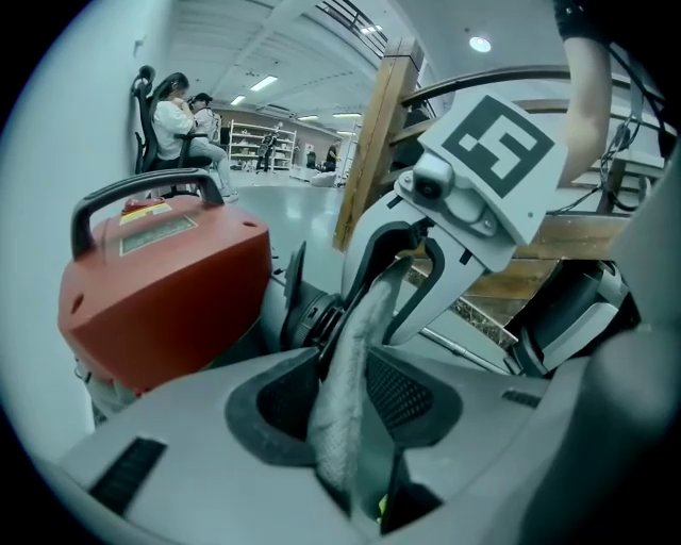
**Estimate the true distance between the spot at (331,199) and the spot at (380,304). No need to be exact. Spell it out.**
Two hundred thirty-eight centimetres

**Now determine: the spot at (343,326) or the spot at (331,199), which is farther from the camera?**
The spot at (331,199)

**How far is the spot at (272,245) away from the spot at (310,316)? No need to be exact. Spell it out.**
Eighty-nine centimetres

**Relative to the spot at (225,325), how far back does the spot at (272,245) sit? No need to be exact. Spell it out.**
Eighty-two centimetres

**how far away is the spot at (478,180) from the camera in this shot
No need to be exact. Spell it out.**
Seven centimetres

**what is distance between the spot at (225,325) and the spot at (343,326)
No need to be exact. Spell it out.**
Eight centimetres

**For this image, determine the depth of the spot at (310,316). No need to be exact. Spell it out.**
Eleven centimetres

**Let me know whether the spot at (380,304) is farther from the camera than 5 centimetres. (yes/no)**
Yes

